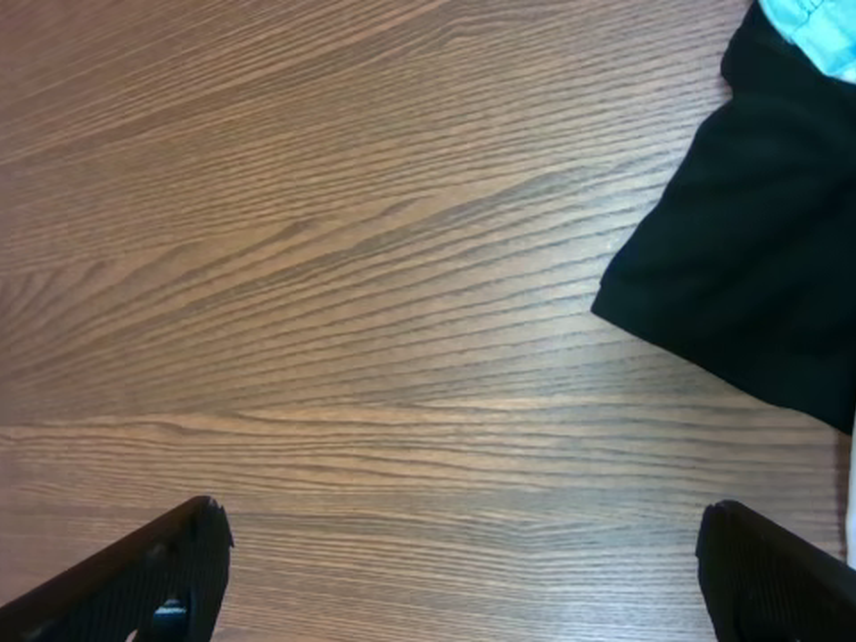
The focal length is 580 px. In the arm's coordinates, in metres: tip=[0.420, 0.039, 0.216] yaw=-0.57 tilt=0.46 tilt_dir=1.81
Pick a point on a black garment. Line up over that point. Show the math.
Black garment: at (739, 279)
Going straight down, the gripper lands at: (606, 338)
Error right in the image: about 0.061 m
Error up in the image: about 0.033 m
Image right, in the arm's axes = (cos(yaw), sin(yaw)) = (cos(-0.57), sin(-0.57)) = (0.842, -0.540)
Image up, in the arm's axes = (-sin(yaw), cos(yaw)) = (0.540, 0.842)
Move = error right * image right + error up * image up = 0.061 * (0.842, -0.540) + 0.033 * (0.540, 0.842) = (0.069, -0.005) m
New position = tip + move = (0.420, 0.039) + (0.069, -0.005) = (0.489, 0.034) m
Distance to move = sqrt(0.069^2 + (-0.005)^2) = 0.069 m
Lined up before moving (within 0.02 m)? 0.069 >= 0.02, so no
